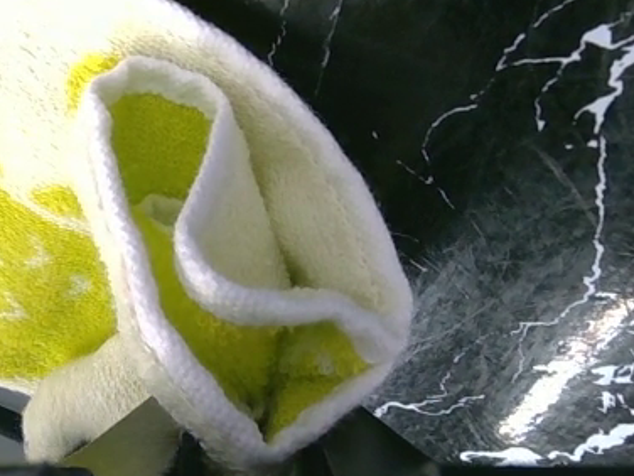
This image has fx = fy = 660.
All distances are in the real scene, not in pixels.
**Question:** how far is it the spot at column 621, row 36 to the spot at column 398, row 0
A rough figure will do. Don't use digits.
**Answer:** thirty-two millimetres

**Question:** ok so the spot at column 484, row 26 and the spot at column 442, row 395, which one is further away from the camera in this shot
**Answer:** the spot at column 442, row 395

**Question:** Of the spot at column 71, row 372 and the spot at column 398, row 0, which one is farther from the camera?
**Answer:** the spot at column 71, row 372

